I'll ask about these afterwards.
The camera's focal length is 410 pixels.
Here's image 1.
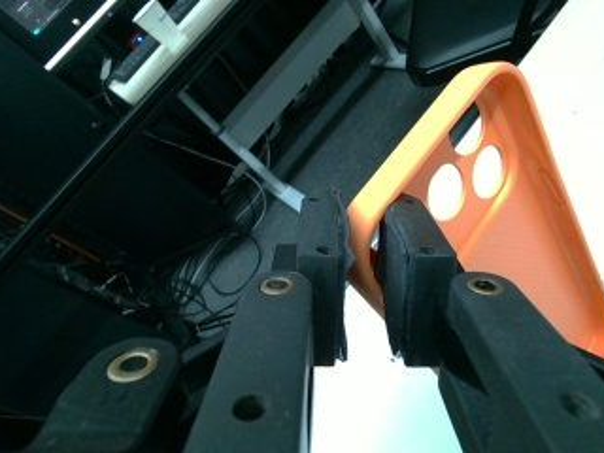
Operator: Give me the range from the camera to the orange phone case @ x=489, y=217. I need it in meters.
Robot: 0.131 m
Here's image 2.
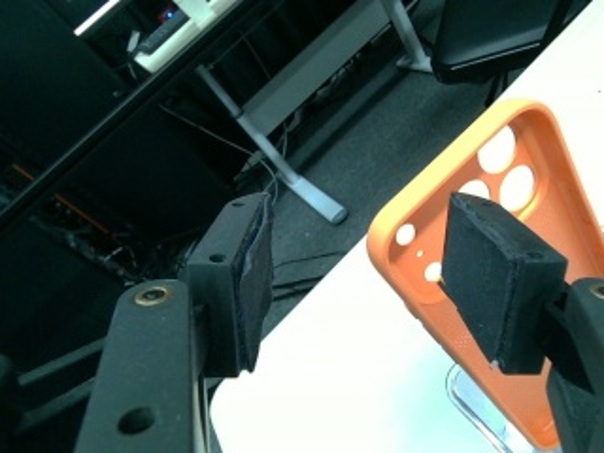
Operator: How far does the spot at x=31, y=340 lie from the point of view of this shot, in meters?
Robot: 1.183 m
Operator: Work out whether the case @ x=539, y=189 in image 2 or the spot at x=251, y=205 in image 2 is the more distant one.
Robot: the case @ x=539, y=189 in image 2
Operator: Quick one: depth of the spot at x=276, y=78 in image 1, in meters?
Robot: 1.550 m
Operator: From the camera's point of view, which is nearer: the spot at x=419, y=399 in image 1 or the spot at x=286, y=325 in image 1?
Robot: the spot at x=286, y=325 in image 1
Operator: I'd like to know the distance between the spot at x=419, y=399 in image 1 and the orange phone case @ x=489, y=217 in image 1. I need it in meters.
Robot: 0.185 m
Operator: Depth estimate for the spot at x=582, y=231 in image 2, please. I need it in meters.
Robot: 0.152 m
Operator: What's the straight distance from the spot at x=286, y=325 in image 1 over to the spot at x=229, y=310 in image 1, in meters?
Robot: 1.505 m
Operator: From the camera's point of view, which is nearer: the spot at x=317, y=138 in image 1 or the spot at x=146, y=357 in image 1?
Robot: the spot at x=146, y=357 in image 1
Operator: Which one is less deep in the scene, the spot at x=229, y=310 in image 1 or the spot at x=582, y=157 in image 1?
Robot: the spot at x=582, y=157 in image 1
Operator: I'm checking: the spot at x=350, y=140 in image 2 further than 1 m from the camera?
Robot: yes
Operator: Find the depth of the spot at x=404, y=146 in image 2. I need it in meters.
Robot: 1.452 m
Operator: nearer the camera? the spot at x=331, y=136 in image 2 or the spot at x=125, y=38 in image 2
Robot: the spot at x=125, y=38 in image 2
